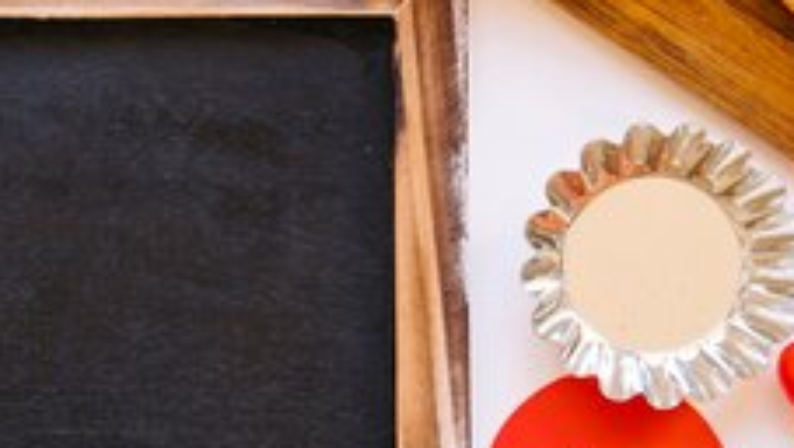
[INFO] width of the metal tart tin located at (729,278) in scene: 0.069 m
